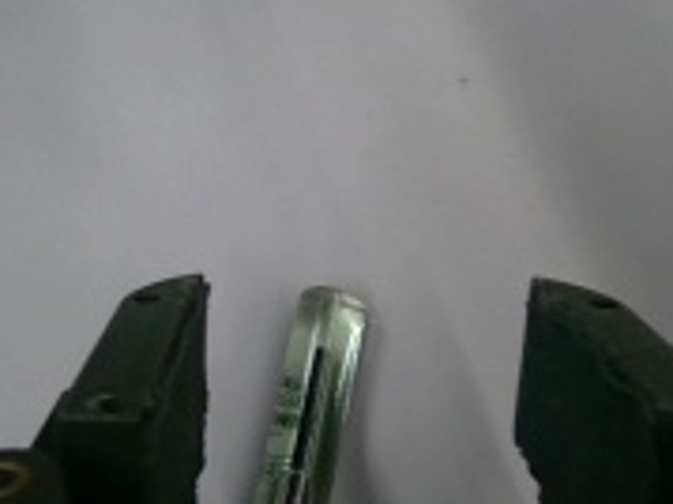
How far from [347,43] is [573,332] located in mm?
85

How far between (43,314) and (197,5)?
6.5 cm

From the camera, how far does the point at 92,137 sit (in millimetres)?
142

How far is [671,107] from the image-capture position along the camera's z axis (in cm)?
14.6

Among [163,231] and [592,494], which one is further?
[163,231]

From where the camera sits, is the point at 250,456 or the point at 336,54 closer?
the point at 250,456

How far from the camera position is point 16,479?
0.214ft

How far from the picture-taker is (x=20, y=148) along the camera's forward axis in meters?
0.14

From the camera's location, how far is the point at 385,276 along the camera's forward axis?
0.436 ft

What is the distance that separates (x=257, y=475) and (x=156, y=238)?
0.140 ft

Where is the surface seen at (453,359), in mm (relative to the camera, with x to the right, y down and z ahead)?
(18, 17, 128)

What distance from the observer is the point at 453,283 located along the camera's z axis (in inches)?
5.22

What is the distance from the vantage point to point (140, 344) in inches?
3.25

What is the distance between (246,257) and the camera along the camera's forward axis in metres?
0.13

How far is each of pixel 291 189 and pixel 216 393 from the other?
0.121 ft

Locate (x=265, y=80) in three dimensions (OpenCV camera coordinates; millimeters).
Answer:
(-13, -31, 147)
